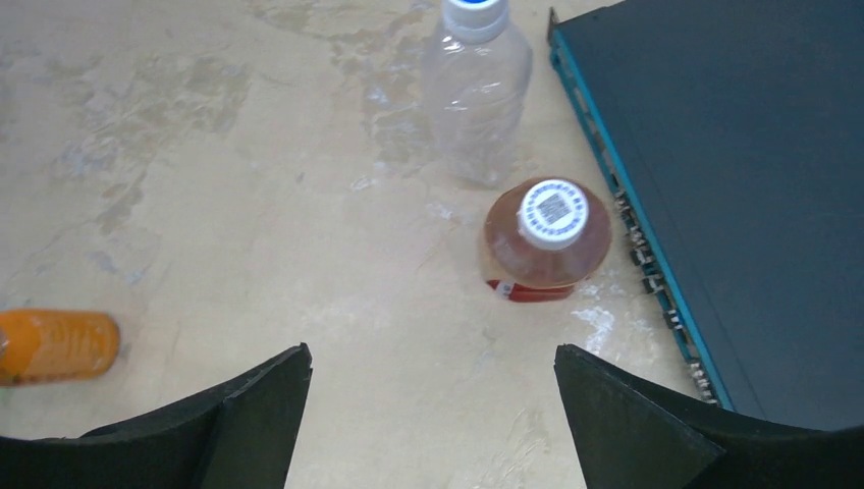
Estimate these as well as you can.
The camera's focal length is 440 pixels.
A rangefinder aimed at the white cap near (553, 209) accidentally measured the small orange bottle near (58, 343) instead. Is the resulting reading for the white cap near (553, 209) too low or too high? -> too high
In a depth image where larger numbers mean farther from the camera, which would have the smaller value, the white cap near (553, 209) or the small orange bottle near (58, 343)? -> the white cap
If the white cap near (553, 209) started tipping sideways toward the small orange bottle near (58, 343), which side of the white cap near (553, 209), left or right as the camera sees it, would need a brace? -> left
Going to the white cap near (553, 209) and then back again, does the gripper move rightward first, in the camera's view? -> yes
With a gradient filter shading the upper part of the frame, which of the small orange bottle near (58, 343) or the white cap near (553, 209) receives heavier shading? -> the white cap
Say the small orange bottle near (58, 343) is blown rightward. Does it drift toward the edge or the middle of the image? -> the middle
